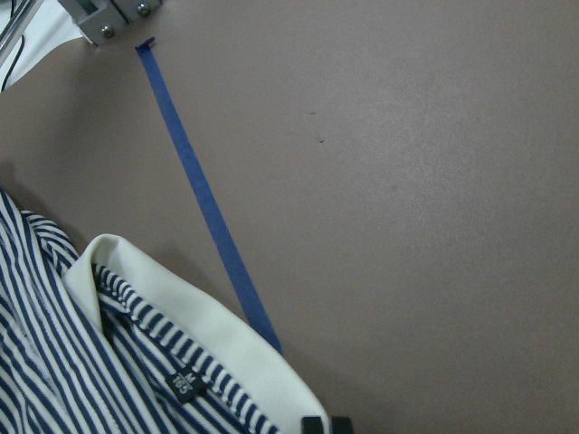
Prompt: Tell me the distance between the camera and the point at (x=47, y=39). [inches] Return JSON.
Response: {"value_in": 22.5}

Prompt: The point at (x=378, y=185) to the point at (x=386, y=51), how far in inches? Return JSON.
Response: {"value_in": 3.5}

Prompt: Less than 17 in between the lens and the point at (x=498, y=220)? Return JSON.
Response: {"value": true}

Prompt: How far does the camera sit from the point at (x=387, y=181) in inches? Return JSON.
Response: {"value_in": 8.3}

Prompt: Find the depth of the point at (x=386, y=51). [inches] Return JSON.
Response: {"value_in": 9.7}

Prompt: When you look at this picture and think about how far things are from the camera, which would you say is nearer, the point at (x=218, y=194) or the point at (x=550, y=316)? Return JSON.
Response: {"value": "point at (x=550, y=316)"}

Prompt: How far from the camera would you say the point at (x=378, y=185) is in inches? Return JSON.
Response: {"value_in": 8.3}

